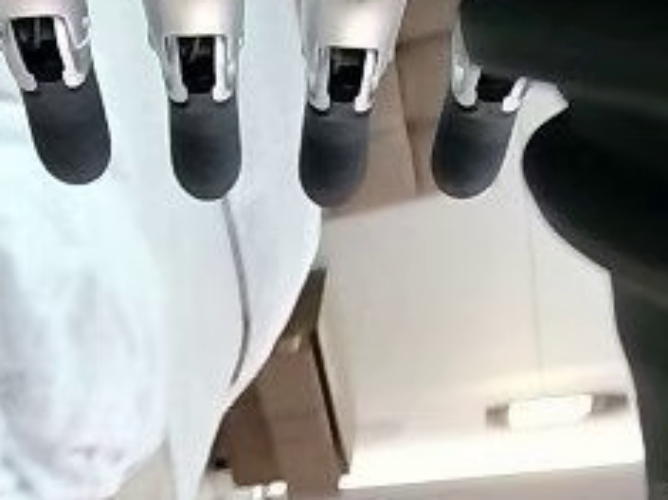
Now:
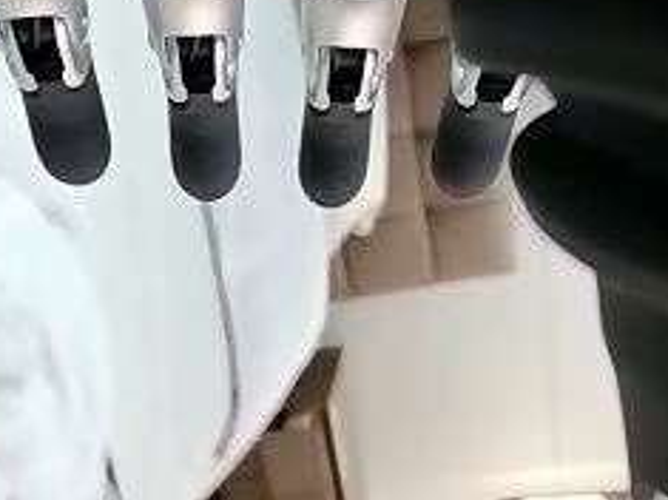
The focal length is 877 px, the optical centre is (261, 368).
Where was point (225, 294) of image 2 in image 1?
[231, 218]
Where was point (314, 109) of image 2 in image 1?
on the gripper
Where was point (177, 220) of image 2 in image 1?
hidden
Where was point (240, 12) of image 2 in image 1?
on the gripper
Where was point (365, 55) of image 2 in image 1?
on the gripper
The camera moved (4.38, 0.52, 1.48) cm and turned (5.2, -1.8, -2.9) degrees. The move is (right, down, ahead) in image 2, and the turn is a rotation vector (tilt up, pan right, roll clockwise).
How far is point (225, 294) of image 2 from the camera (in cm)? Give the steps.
Same point in image 1: (231, 218)
Lens distortion: small
Without the rotation = (231, 218) rotated by (-5.2, 1.8, 2.9) degrees = (264, 298)
Parallax in x = 264 − 225 = 39 px
Pixels from centre = 264 − 261 = 3 px
Depth = (focal length × move right − pixels from centre × move ahead) / parallax = (877 × 4.38 − 3 × 1.48) / 39 = (3841.26 − 4.44) / 39 = 3836.82 / 39 = 98.4 cm
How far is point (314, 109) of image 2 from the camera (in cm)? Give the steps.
Same point in image 1: it moves with the camera, so can't triangulate
Depth by eye ≈ 15.6 cm
